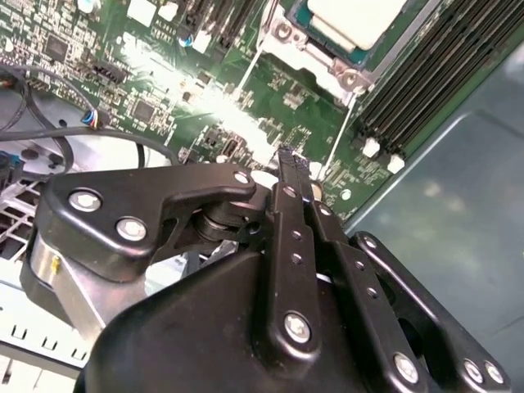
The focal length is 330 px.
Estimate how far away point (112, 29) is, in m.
0.182
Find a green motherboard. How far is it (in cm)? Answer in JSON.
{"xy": [168, 92], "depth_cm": 20.0}
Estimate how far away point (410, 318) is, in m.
0.102
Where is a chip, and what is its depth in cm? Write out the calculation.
Pixel: (57, 48)
Opposite edges: (46, 45), (66, 51)
Span in pixels = √((66 - 46)² + (51 - 45)²) = 21 px
Real span ≈ 1.2 cm
Depth = focal length × real span / span in pixels = 330 × 1.2 / 21 = 18.9 cm
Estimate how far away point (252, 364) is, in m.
0.059
